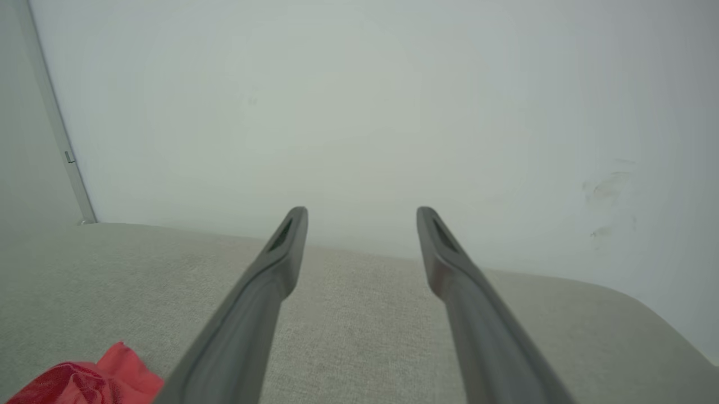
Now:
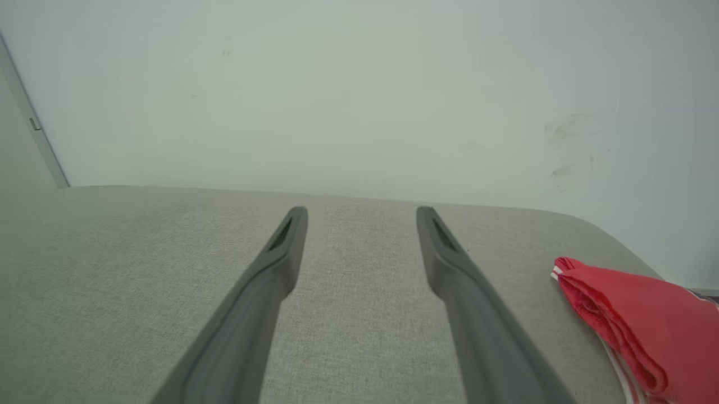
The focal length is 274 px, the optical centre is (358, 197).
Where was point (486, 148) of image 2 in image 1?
[516, 205]
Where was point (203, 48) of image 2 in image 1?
[231, 96]
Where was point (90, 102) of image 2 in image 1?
[122, 140]
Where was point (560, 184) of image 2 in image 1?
[599, 247]
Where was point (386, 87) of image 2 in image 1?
[410, 139]
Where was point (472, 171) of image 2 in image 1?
[500, 228]
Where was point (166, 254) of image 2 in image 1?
[167, 321]
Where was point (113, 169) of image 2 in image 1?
[137, 204]
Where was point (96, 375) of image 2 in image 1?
out of view
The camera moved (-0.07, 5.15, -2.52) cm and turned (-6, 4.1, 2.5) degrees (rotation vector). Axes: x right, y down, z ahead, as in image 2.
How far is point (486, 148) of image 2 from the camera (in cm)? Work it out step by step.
In image 1: (516, 205)
Lens distortion: small
Without the rotation = (516, 205) rotated by (6, -4.1, -2.5) degrees = (491, 170)
Disparity in y = 170 − 148 = 22 px
Pixels from centre = 170 − 197 = -27 px
Depth = (focal length × move down − pixels from centre × move ahead) / disparity = (274 × 5.15 − (-27) × (-2.52)) / 22 = (1411.1 − 68.04) / 22 = 1343.06 / 22 = 61.0 cm
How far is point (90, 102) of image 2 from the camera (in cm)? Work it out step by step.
In image 1: (122, 140)
Lens distortion: too large to triangulate
Estimated depth ≈ 69.8 cm
